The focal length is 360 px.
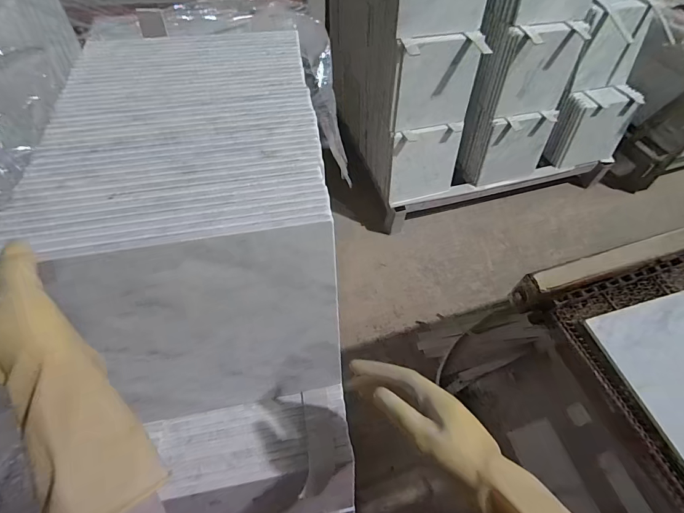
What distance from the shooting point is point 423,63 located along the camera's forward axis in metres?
1.21

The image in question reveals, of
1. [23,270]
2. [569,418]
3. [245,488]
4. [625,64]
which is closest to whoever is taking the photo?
[23,270]

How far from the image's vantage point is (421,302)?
1.47m

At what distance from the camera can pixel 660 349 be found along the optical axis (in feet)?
2.10

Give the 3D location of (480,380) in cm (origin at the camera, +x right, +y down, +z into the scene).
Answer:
(49.7, 44.6, 130.5)

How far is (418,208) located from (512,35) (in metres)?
0.69

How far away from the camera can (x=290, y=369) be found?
0.49m

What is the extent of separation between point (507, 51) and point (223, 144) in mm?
1269

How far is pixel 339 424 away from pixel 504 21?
1.45 m

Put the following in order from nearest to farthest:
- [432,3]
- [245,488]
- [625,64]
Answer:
[245,488], [432,3], [625,64]

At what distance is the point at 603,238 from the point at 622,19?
90.3 cm

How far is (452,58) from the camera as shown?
124.3cm

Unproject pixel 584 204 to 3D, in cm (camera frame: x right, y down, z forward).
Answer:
(118.9, -25.5, 178.2)

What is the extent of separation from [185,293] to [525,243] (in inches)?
63.89

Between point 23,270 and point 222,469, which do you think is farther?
point 222,469

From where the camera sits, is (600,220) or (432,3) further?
(600,220)

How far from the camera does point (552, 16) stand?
4.374 feet

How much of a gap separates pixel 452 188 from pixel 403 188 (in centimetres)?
25.7

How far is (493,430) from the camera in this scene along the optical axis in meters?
1.25

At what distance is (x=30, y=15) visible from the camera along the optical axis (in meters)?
0.57

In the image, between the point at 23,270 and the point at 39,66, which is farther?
the point at 39,66

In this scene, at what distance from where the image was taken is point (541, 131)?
61.49 inches

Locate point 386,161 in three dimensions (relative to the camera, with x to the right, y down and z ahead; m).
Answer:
(0.180, -0.383, 1.462)
